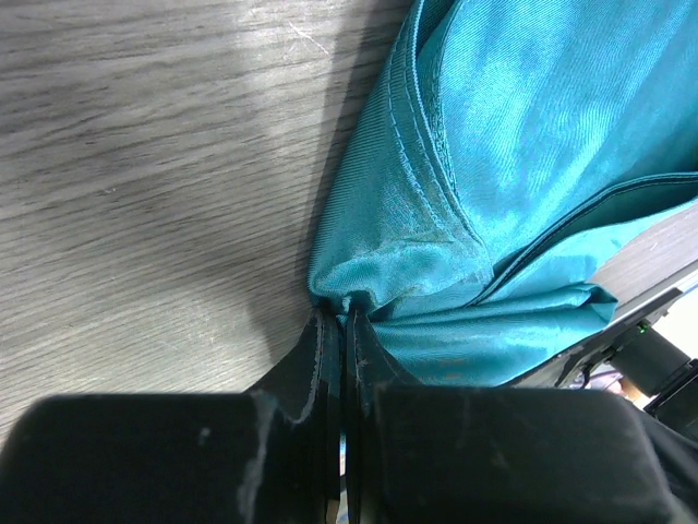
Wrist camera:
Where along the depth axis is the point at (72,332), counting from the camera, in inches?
4.0 inches
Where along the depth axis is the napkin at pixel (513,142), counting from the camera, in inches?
5.6 inches
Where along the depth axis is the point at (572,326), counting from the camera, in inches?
9.4 inches
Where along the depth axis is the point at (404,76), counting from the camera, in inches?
3.9 inches
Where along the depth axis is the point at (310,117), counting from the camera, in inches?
3.8 inches
